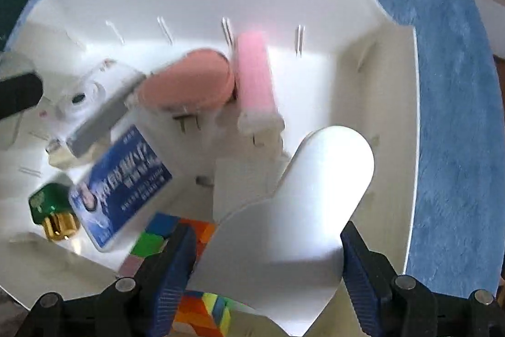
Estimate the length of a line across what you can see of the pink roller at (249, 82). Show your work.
Real size ≈ 2.4 cm
Edges: (236, 85), (272, 78)
Apparent size = √((272 − 236)² + (85 − 78)²) = 37 px
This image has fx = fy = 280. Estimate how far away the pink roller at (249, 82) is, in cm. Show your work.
Distance from the camera = focal length × real size ÷ apparent size = 280 × 2.4 ÷ 37 = 18.2 cm
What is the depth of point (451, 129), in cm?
20.1
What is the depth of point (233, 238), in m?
0.10
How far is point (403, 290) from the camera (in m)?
0.07
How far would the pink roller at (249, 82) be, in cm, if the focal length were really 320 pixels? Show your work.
Distance from the camera = focal length × real size ÷ apparent size = 320 × 2.4 ÷ 37 = 20.8 cm
